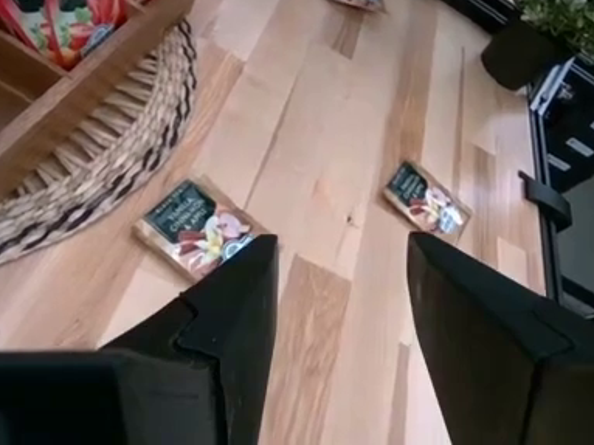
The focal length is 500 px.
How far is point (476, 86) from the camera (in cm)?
57.3
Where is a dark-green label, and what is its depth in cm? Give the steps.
Location: (182, 213)
Endpoints: (165, 196), (199, 230)
Size in the image = √((199 − 165)² + (230 − 196)²) = 48 px
Physical size ≈ 3.1 cm
Depth = focal length × physical size ÷ size in the image = 500 × 3.1 ÷ 48 = 32.3 cm
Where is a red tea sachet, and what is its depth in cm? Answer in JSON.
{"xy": [86, 10], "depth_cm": 27.6}
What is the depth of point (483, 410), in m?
0.07
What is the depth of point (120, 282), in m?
0.28
